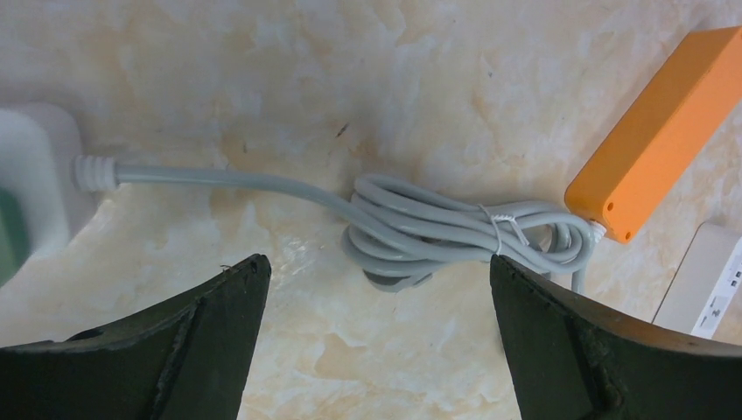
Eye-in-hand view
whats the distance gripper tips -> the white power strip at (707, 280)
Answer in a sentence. It measures 14.5 in.
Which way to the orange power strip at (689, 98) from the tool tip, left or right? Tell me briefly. Right for the orange power strip at (689, 98).
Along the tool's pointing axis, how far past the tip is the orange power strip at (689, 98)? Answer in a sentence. I'd say 5.2 in.
